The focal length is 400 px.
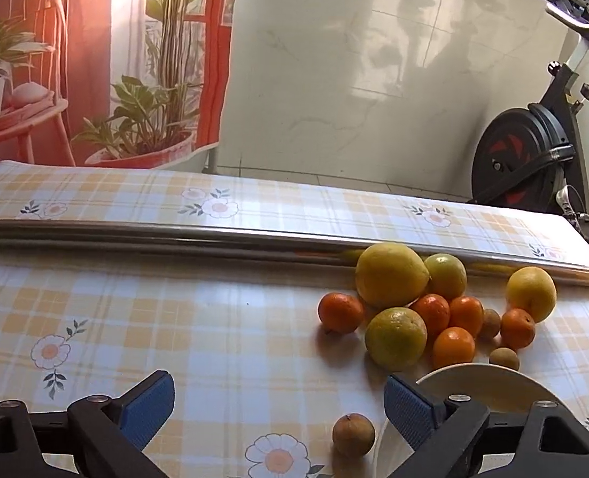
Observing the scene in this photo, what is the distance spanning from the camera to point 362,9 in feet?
3.812

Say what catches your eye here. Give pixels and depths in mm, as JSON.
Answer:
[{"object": "table", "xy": [157, 307], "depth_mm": 291}]

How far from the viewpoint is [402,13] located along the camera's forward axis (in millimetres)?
1176

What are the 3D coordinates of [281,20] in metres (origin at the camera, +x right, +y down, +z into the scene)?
(-0.033, -0.713, 1.161)

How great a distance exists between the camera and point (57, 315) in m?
0.262

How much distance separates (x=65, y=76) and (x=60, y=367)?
71.7cm

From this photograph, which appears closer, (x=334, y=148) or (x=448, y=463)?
(x=448, y=463)

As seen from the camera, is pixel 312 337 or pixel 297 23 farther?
pixel 297 23

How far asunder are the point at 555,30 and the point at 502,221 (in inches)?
50.08

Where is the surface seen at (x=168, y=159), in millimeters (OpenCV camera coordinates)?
(-343, -222, 1047)

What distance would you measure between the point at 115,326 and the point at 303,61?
1.202 metres

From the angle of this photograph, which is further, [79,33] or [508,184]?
[508,184]

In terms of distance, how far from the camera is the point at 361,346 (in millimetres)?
295

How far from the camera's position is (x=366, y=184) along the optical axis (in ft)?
5.095

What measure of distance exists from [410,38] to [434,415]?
141.4 cm

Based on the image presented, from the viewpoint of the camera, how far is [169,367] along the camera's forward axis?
251mm

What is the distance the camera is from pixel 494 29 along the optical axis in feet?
3.953

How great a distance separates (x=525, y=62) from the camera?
1267 mm
